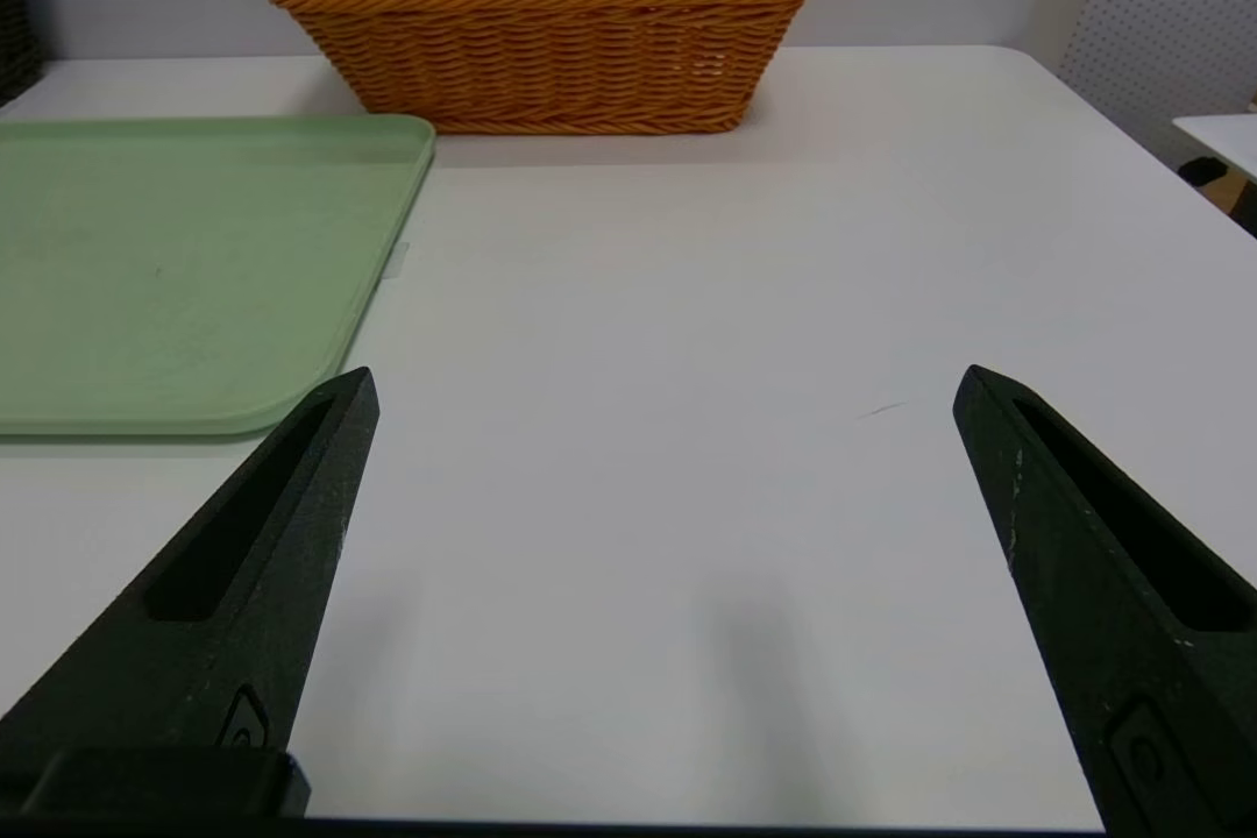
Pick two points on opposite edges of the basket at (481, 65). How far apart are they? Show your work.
Physical size: about 23.7 cm
Edge pixels: (335, 66), (765, 66)
Size in the image = 765 - 335 = 430 px
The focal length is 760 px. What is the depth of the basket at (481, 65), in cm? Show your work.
Depth = focal length * physical size / size in the image = 760 * 23.7 / 430 = 41.9 cm
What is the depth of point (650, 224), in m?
0.369
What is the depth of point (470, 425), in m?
0.257
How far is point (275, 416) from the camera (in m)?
0.260
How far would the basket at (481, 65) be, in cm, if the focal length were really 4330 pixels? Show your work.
Depth = focal length * physical size / size in the image = 4330 * 23.7 / 430 = 238.7 cm
